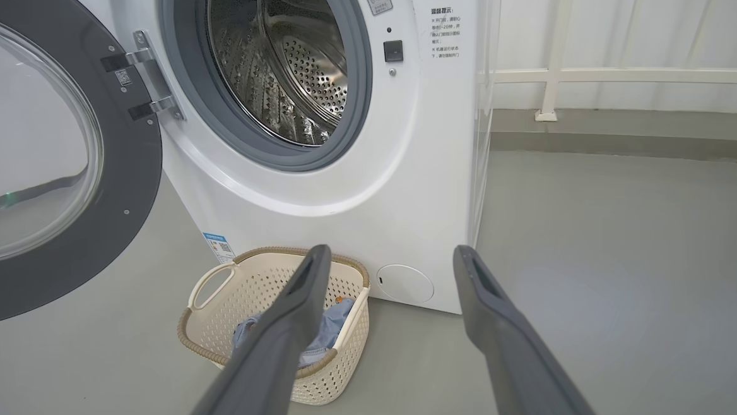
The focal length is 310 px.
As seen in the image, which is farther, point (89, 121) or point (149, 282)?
point (149, 282)

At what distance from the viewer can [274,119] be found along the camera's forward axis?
1.860 feet

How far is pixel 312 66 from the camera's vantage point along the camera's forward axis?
25.41 inches

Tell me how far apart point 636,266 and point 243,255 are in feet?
2.49

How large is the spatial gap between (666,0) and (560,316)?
37.14 inches

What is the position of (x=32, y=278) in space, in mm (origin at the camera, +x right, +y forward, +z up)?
(-442, 406, -94)

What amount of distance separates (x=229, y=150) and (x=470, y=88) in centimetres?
39.9

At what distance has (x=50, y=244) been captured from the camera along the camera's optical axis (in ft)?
1.35

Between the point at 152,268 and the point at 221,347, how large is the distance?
42.1cm

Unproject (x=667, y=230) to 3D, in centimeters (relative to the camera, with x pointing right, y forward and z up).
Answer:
(66.2, 65.1, -5.1)

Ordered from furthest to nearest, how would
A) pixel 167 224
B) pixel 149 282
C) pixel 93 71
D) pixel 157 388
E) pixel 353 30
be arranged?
pixel 167 224 > pixel 149 282 > pixel 157 388 > pixel 93 71 > pixel 353 30

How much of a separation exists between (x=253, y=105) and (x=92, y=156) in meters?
0.24

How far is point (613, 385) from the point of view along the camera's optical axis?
0.42 meters

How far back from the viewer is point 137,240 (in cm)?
92.9

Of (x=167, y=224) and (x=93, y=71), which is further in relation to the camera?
(x=167, y=224)

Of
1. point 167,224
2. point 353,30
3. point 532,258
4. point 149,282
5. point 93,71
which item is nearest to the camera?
point 353,30

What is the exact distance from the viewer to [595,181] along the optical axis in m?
0.84

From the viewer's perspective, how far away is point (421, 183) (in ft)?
1.34

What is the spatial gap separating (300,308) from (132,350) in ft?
2.44

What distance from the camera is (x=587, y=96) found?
1.04 metres

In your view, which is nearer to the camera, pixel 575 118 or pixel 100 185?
pixel 100 185

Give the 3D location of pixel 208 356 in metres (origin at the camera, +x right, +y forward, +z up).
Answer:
(-0.219, 0.434, -0.204)

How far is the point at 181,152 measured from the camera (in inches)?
21.83
